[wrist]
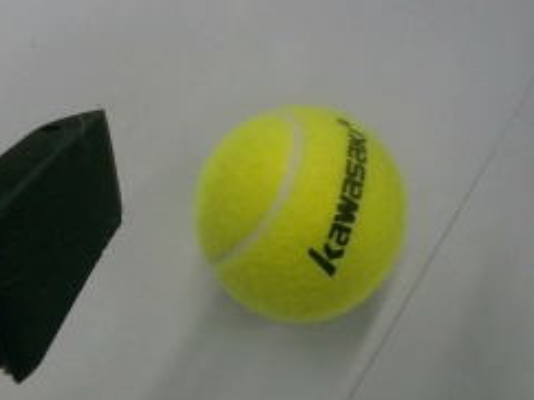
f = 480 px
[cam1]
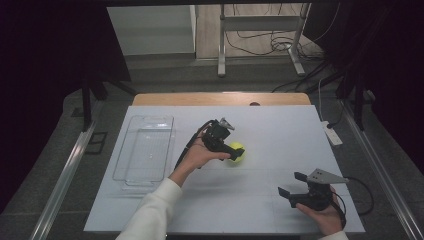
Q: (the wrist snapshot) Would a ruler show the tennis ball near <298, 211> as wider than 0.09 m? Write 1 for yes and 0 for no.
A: 0
